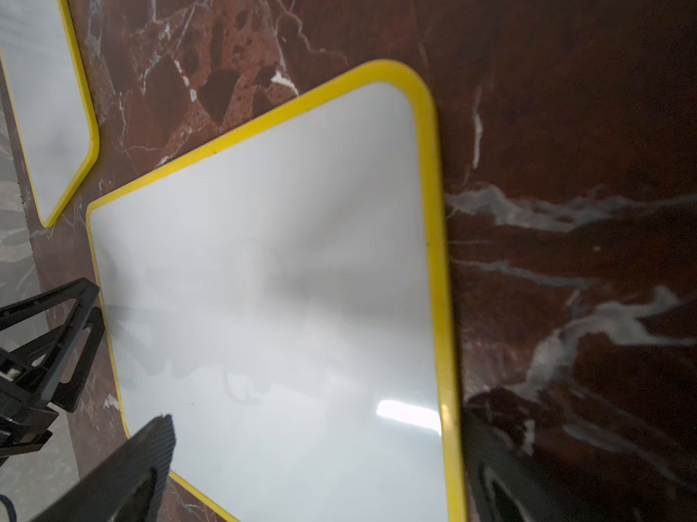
Is the gap between the fingertips and the whiteboard near (270, 262) smaller than 1 inch? Reply YES or NO.
Answer:
NO
